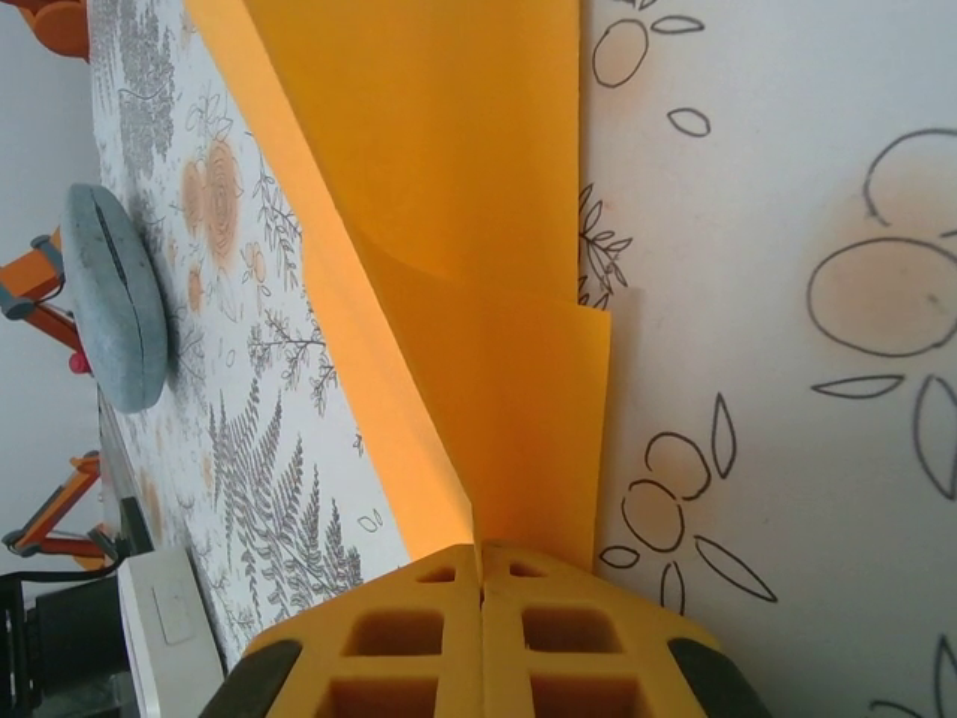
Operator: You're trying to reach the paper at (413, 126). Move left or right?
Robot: Going by the photo, left.
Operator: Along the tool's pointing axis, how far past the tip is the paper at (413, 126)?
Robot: 2.3 cm more.
